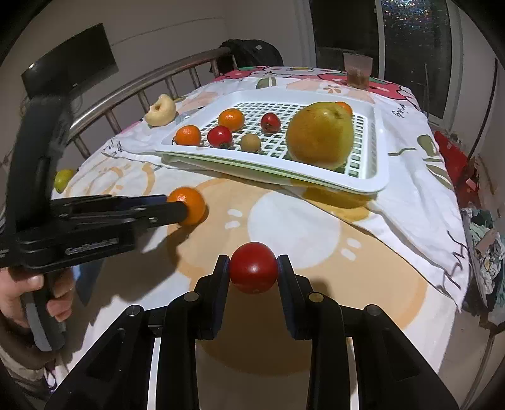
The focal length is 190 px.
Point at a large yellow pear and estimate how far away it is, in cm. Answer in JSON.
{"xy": [319, 134], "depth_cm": 15.2}
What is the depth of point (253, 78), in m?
0.506
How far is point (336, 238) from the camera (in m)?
0.157
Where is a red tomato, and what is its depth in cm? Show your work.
Position in the image: (253, 264)
Opposite edges: (250, 242), (255, 293)
Size in the image = √((255 - 250)² + (293 - 242)²) = 51 px
True size ≈ 3.1 cm
Depth = focal length × true size / size in the image = 190 × 3.1 / 51 = 11.5 cm
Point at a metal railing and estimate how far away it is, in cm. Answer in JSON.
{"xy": [100, 108], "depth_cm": 43.0}
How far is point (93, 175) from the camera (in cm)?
31.3
